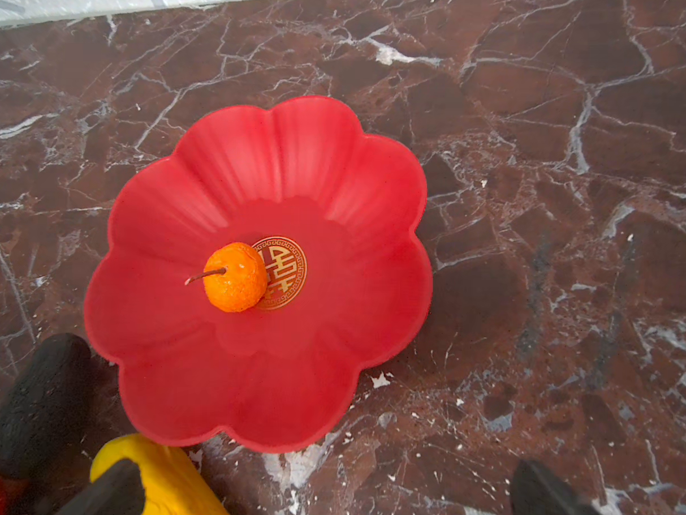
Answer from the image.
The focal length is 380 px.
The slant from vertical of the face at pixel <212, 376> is 48°.
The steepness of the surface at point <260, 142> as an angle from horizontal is 46°.
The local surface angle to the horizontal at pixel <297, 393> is 41°.
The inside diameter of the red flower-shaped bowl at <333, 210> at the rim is 23.4cm.
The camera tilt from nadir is 26°.
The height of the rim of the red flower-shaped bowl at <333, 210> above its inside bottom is 4.9cm.
